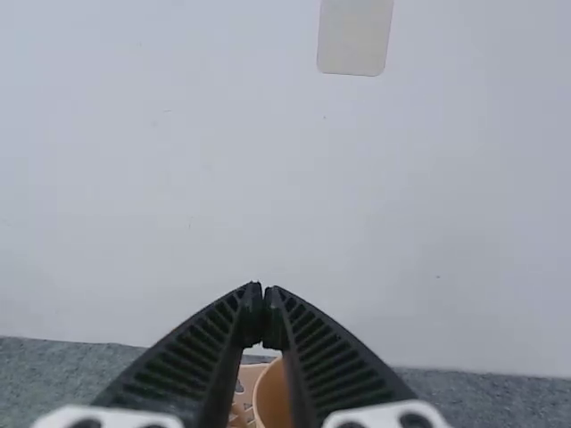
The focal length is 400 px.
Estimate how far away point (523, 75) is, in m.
0.323
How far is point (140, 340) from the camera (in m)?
0.515
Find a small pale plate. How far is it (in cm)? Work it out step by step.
Pixel: (356, 37)
Opposite edges: (318, 34), (388, 38)
Apparent size = sqrt((388 - 318)**2 + (38 - 34)**2) = 70 px
Actual size ~ 5.5 cm
Distance = focal length * actual size / apparent size = 400 * 5.5 / 70 = 31.4 cm
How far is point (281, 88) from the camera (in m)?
0.346
